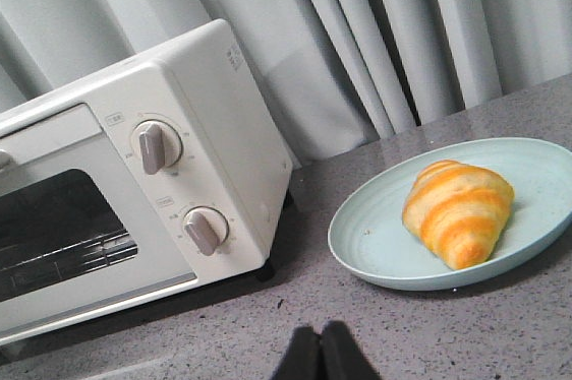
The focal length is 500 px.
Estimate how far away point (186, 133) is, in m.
0.360
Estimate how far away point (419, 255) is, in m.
0.382
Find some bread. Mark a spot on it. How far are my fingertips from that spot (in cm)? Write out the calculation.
Where the fingertips would meet: at (326, 361), depth ≈ 11.7 cm
Bread: at (458, 203), depth ≈ 35.3 cm
Ahead = object depth - fingertip depth = 35.3 - 11.7 = 23.6 cm
Right of the fingertips ≈ 9.5 cm
Down from the fingertips ≈ -4.8 cm
Total distance = √(ahead² + right² + down²) = √(23.6² + 9.5² + (-4.8)²) = 25.9 cm
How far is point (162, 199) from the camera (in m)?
0.390
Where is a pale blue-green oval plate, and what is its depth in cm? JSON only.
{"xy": [370, 241], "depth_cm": 43.0}
